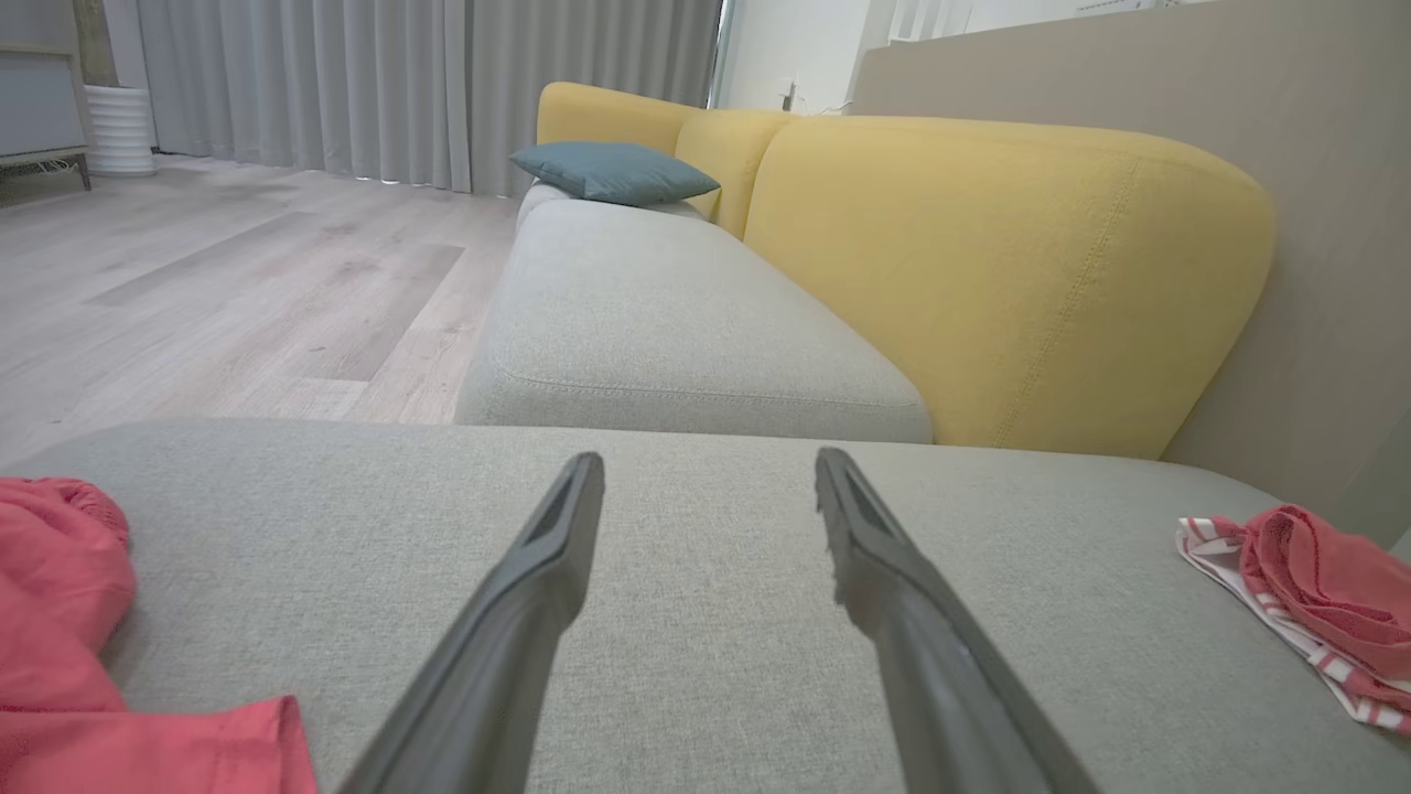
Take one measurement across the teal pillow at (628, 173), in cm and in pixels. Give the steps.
Physical span ≈ 65.7 cm
Edge pixels: (510, 159), (719, 185)
Apparent span = √((719 - 510)² + (185 - 159)²) = 211 px
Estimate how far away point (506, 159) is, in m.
3.222
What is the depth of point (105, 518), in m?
0.221
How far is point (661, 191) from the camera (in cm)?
159.1
